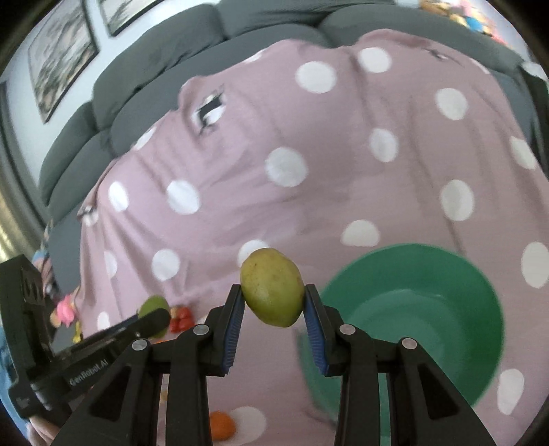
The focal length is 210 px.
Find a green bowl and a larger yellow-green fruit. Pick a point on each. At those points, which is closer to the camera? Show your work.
Green bowl: at (424, 293), depth ≈ 21.7 cm
Larger yellow-green fruit: at (271, 282), depth ≈ 10.3 cm
Depths: 10.3 < 21.7
Answer: larger yellow-green fruit
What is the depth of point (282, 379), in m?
0.207
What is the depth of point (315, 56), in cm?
27.9
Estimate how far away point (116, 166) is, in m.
0.395
